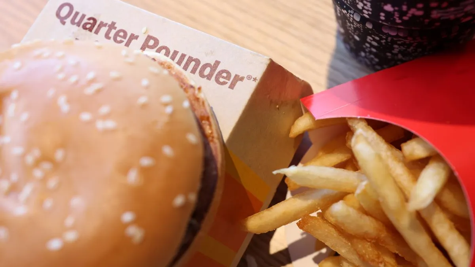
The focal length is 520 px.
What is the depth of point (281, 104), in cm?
25.5
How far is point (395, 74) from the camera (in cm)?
22.9
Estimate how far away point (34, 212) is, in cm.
18.1
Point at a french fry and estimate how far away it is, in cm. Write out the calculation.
Pixel: (291, 210)
Edge pixels: (244, 227), (347, 193)
Apparent size = sqrt((347 - 244)^2 + (227 - 193)^2) = 108 px
Physical size: about 4.5 cm
Depth = focal length * physical size / apparent size = 520 * 4.5 / 108 = 21.7 cm
